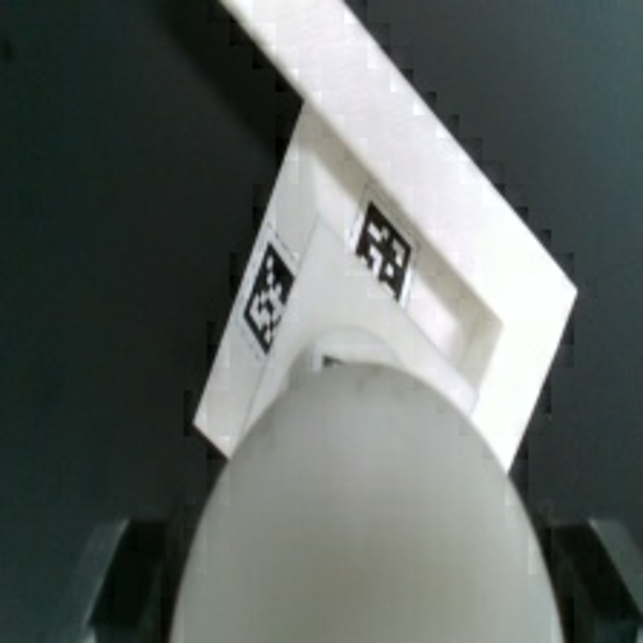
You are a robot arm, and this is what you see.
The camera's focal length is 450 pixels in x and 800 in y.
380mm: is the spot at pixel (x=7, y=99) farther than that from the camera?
No
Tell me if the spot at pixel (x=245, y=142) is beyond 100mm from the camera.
Yes
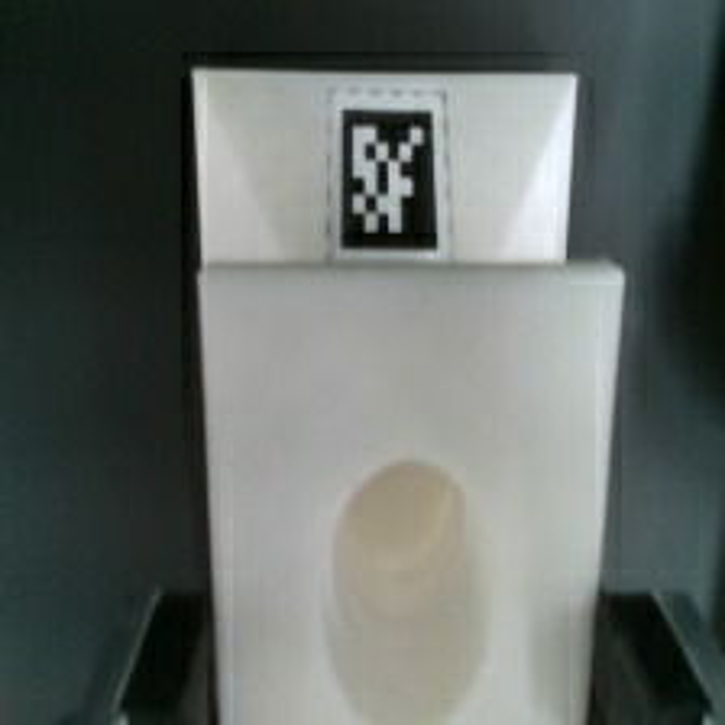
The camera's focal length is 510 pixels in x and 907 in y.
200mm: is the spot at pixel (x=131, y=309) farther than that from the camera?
No
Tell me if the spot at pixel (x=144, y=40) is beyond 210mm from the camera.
No
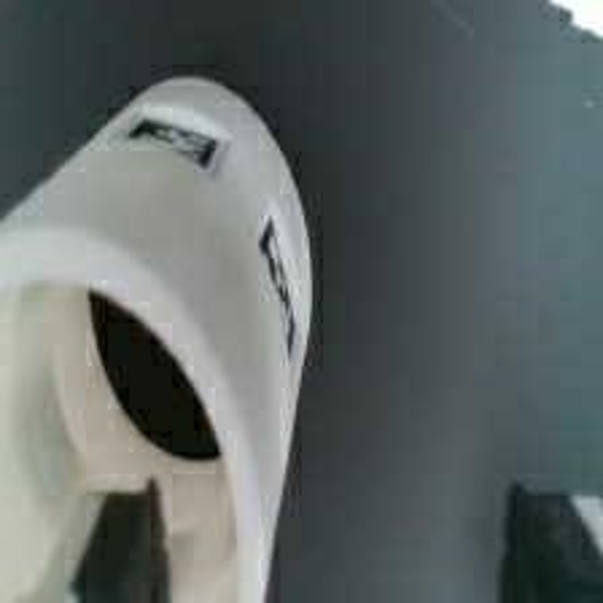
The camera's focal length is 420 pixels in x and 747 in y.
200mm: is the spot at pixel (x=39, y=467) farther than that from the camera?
No
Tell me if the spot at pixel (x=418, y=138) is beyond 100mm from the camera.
Yes
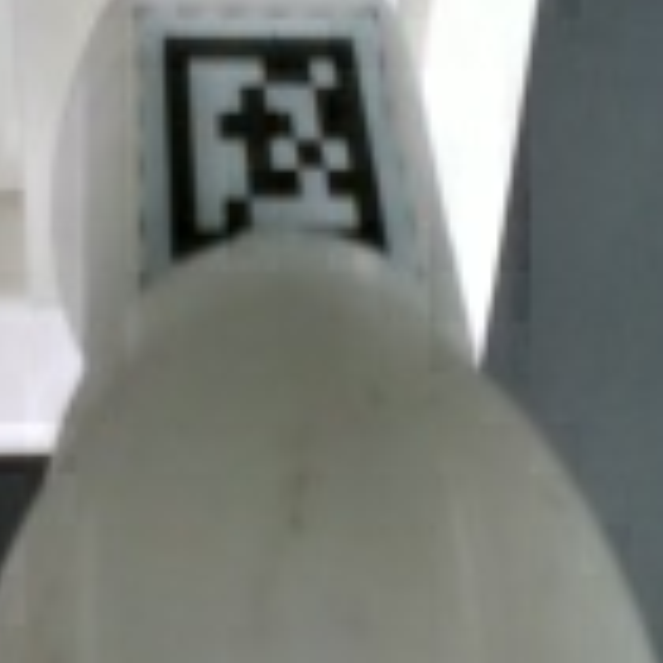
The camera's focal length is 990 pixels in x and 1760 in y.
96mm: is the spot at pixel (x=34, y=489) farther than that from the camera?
Yes
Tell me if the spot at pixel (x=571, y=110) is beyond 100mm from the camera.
Yes
